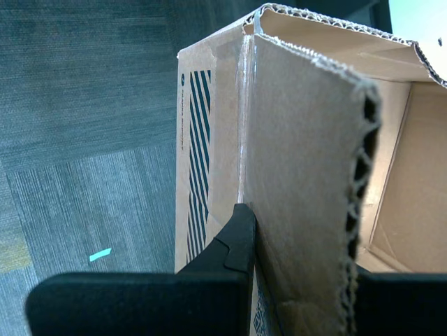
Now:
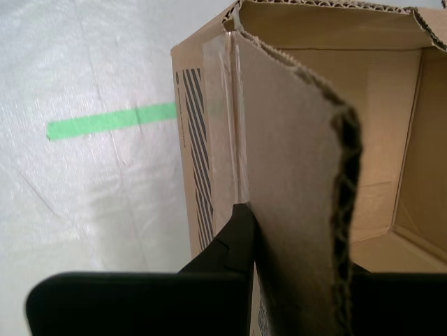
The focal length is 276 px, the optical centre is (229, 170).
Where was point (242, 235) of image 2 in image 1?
on the gripper
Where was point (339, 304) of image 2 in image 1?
on the gripper
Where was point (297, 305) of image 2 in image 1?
on the gripper
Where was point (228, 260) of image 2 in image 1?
on the gripper
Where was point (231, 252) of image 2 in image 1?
on the gripper
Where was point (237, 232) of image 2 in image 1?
on the gripper
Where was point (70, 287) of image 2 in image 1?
on the gripper
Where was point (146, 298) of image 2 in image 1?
on the gripper
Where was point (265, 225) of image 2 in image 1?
on the gripper
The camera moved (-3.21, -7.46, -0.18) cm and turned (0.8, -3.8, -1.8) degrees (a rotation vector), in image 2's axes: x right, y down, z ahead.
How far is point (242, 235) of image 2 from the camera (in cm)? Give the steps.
Match in image 1: it moves with the camera, so can't triangulate
Depth ≈ 7.5 cm
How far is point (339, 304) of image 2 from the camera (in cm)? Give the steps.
Match in image 1: it moves with the camera, so can't triangulate
Depth ≈ 4.3 cm
